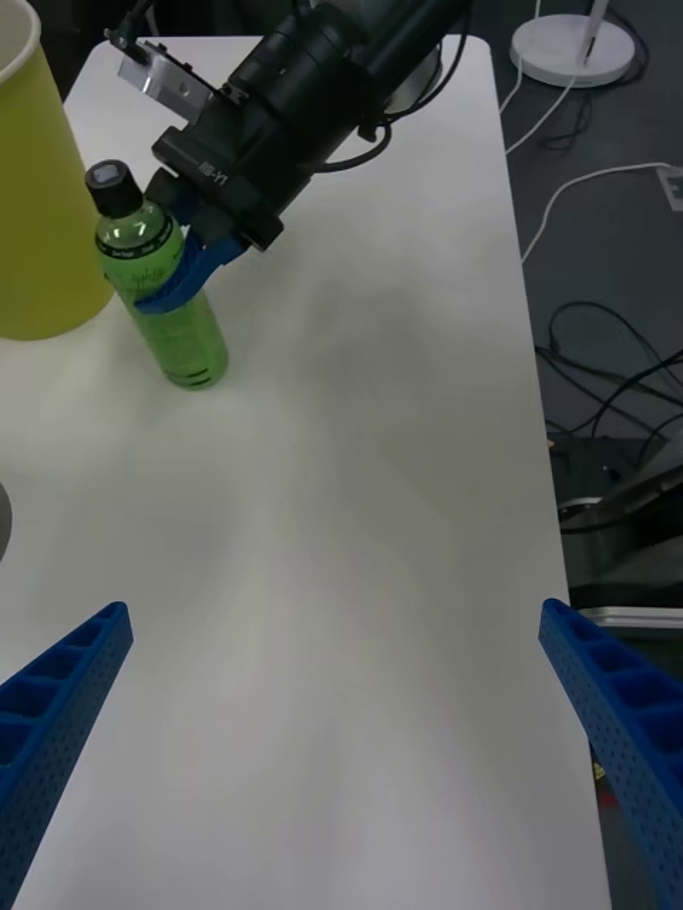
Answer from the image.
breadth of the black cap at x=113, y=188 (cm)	2.7
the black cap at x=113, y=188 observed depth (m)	0.332
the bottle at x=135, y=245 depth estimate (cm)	35.8
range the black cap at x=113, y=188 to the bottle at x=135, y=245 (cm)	3.6
